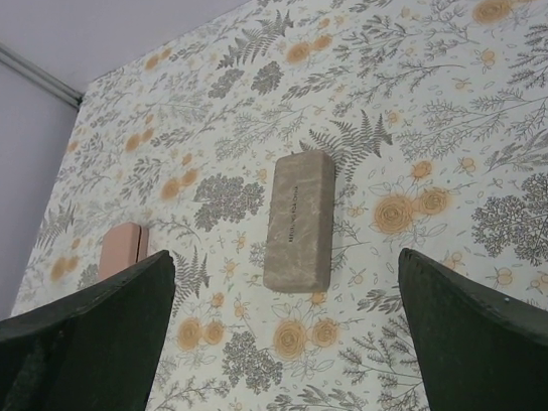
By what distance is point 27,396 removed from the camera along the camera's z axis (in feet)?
0.221

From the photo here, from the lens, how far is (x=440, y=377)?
107 mm

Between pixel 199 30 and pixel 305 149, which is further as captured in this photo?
pixel 199 30

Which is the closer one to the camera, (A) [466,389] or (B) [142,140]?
(A) [466,389]

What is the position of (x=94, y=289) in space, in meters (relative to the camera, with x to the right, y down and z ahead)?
(-0.047, 0.022, 0.104)

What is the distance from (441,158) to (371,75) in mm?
160

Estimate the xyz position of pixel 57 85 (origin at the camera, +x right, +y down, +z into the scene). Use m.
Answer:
(-0.524, -0.292, 0.974)

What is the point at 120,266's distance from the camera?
57.2cm

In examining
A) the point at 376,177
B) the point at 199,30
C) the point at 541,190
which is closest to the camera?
the point at 541,190

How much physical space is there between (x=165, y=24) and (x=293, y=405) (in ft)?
2.405

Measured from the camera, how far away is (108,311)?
0.315ft

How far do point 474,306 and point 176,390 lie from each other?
0.463 meters

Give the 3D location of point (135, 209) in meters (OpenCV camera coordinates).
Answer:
(-0.230, 0.006, 0.663)

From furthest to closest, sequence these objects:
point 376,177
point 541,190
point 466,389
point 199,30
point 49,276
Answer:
point 199,30 → point 49,276 → point 376,177 → point 541,190 → point 466,389

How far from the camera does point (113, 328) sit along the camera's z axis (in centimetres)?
9.8

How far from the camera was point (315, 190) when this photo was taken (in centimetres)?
43.3

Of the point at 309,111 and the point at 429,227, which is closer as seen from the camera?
the point at 429,227

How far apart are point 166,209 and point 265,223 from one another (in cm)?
19.6

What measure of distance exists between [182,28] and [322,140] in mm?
477

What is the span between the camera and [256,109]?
0.595 metres

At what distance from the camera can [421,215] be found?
1.287 feet

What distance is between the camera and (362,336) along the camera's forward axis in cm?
37.7

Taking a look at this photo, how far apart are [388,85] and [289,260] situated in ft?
0.811
